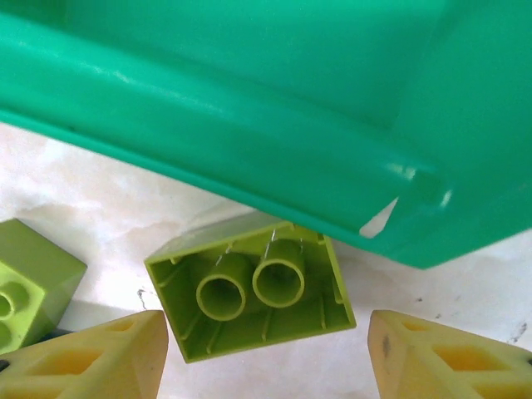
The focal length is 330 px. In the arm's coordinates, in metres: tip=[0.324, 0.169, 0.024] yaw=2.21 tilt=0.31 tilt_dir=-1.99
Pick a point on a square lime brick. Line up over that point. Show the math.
Square lime brick: at (248, 282)
Spot straight below the gripper: (268, 326)
Error right in the picture ≈ -0.006 m
Error up in the picture ≈ 0.012 m
Picture right, in the arm's axes = (cos(yaw), sin(yaw)) = (cos(2.21), sin(2.21)) = (-0.597, 0.803)
Picture up, in the arm's axes = (-sin(yaw), cos(yaw)) = (-0.803, -0.597)
Move = error right × picture right + error up × picture up = -0.006 × (-0.597, 0.803) + 0.012 × (-0.803, -0.597) = (-0.006, -0.012) m
Goal = tip + move = (0.324, 0.169) + (-0.006, -0.012) = (0.318, 0.157) m
Length of the move = √((-0.006)² + (-0.012)²) = 0.013 m
Already lined up (within 0.02 m)? 0.013 < 0.02, so yes
